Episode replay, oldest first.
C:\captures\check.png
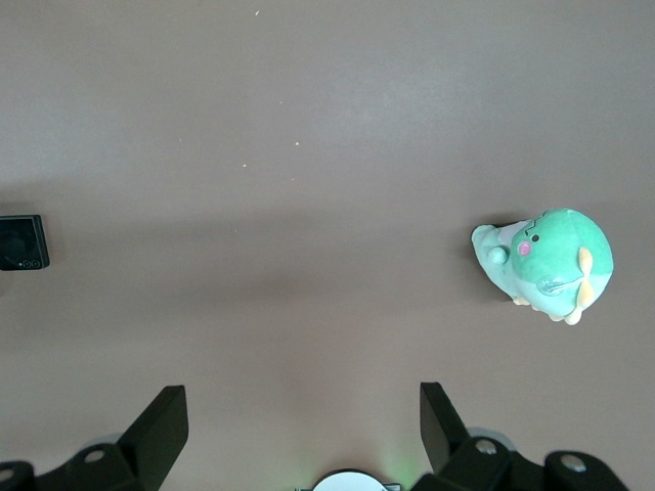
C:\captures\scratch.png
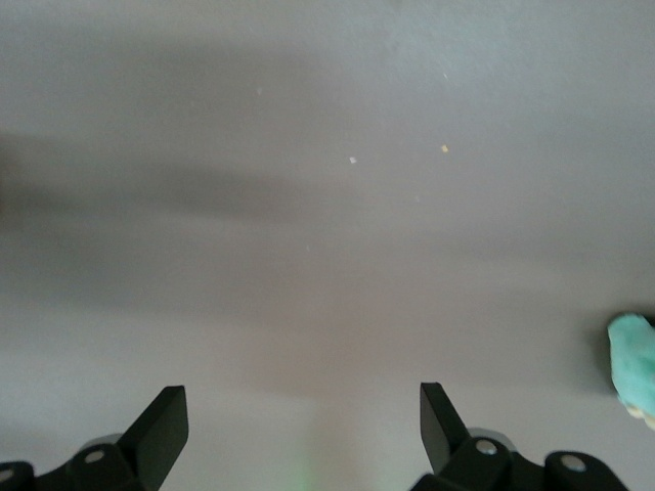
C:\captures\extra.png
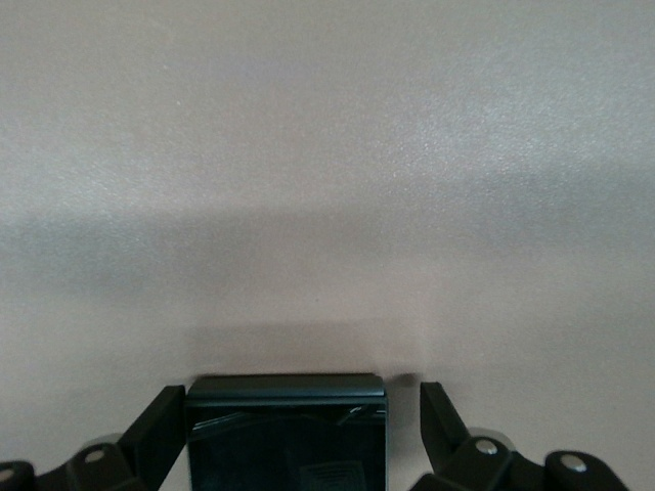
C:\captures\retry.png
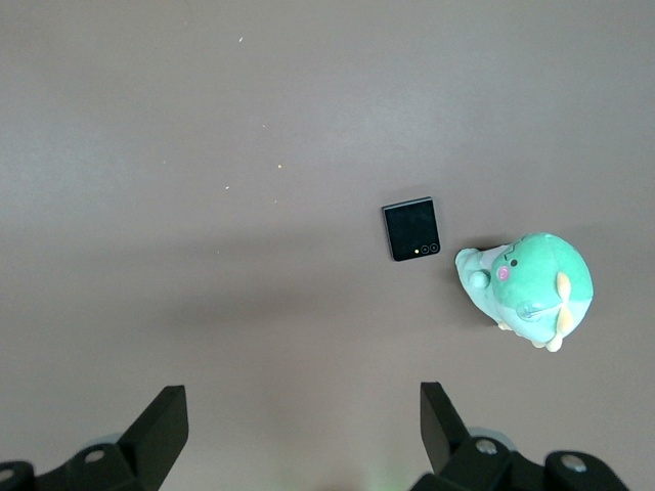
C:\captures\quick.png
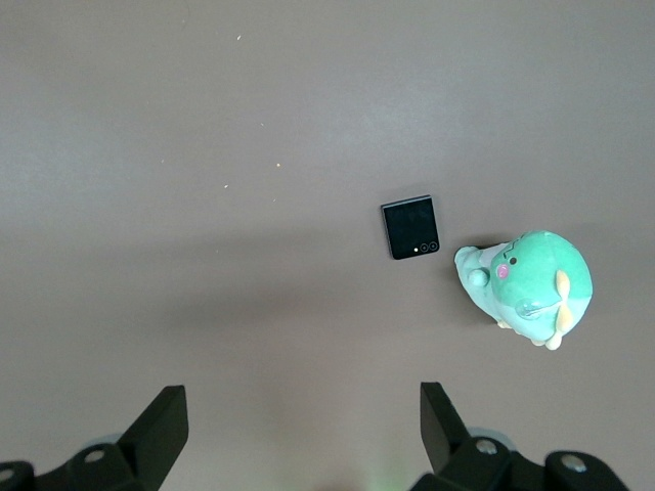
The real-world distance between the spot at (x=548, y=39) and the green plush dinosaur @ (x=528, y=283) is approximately 339 mm.
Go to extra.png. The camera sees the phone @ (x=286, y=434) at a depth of 138 mm.
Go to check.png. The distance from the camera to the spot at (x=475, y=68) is 535 mm.
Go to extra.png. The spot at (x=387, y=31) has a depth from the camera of 137 mm.
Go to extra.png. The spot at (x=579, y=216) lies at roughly 144 mm from the camera.
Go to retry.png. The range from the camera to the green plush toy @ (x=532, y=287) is 426 mm.
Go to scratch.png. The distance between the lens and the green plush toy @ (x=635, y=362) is 407 mm.
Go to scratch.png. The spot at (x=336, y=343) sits 448 mm from the camera.
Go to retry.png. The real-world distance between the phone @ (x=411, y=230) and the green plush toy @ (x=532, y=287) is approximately 191 mm.
